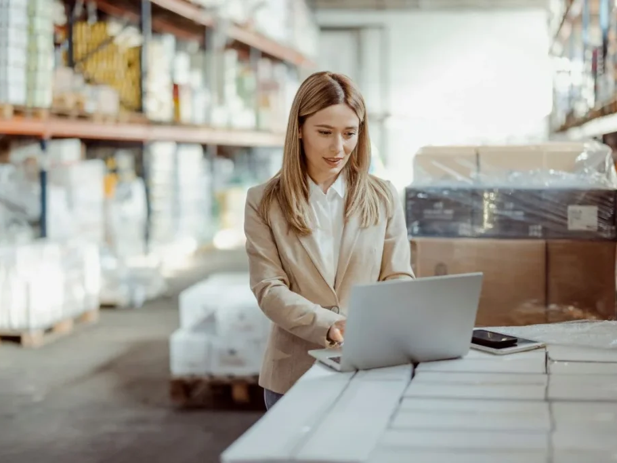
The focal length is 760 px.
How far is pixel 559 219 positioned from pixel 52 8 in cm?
490

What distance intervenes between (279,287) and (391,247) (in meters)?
0.43

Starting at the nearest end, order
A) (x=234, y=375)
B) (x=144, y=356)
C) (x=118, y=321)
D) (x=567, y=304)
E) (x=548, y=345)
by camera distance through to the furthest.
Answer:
(x=548, y=345), (x=567, y=304), (x=234, y=375), (x=144, y=356), (x=118, y=321)

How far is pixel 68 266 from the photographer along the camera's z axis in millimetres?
6170

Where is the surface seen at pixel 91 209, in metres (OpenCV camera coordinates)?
(-2.05, -0.21, 7.24)

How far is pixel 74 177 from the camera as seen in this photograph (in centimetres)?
686

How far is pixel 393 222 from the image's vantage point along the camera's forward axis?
2438 millimetres

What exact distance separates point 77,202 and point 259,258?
5.10 m

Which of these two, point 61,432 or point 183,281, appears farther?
point 183,281

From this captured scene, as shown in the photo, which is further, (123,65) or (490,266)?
(123,65)

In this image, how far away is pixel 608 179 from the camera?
11.2 ft

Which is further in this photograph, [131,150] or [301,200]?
[131,150]

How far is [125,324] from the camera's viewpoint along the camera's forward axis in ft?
21.3

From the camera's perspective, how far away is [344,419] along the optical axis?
1.41m

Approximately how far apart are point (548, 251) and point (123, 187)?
5.64m

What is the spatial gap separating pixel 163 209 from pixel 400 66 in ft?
29.0

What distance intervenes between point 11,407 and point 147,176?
4688 mm

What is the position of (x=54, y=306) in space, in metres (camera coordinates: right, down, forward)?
(-1.98, 0.59, 5.97)

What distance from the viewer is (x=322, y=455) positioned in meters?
1.23

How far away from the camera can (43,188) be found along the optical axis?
21.1ft

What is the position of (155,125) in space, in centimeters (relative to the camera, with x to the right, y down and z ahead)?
(-168, -116, 840)

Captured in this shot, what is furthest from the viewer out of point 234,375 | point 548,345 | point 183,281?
point 183,281

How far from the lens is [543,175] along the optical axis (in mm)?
3479
